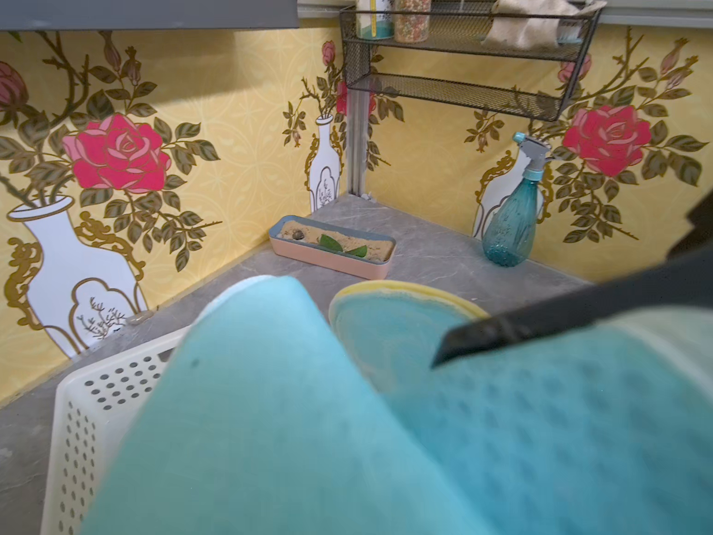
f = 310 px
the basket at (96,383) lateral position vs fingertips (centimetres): left 29.6
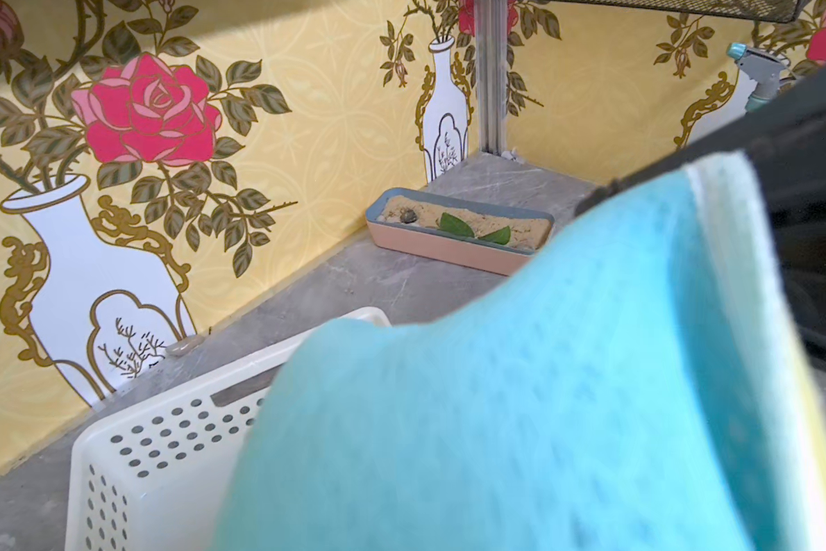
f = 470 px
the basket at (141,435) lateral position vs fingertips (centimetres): left 27.1
